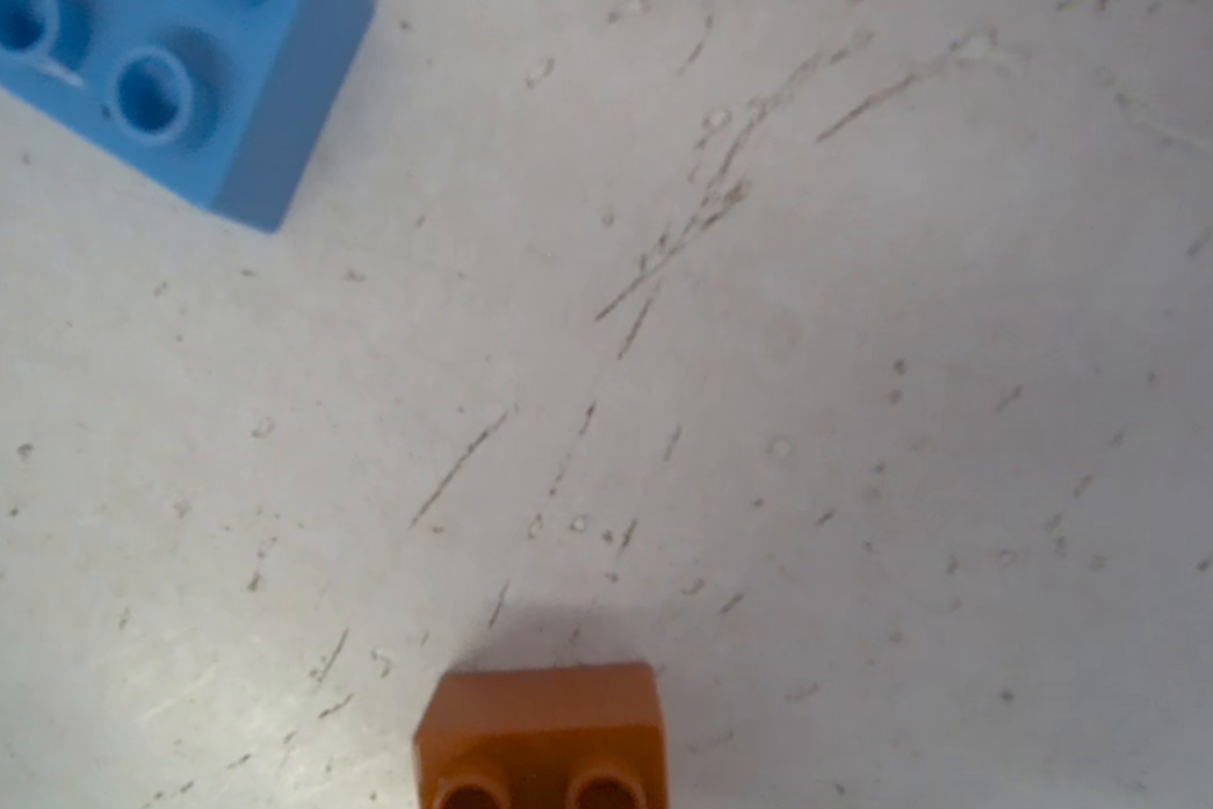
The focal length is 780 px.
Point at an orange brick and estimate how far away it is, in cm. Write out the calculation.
Pixel: (535, 743)
Endpoints: (416, 775), (665, 762)
Apparent size = √((665 − 416)² + (775 − 762)²) = 249 px
True size ≈ 3.1 cm
Depth = focal length × true size / apparent size = 780 × 3.1 / 249 = 9.7 cm
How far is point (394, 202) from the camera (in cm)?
10.6
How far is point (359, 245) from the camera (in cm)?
10.7
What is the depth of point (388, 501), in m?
0.113
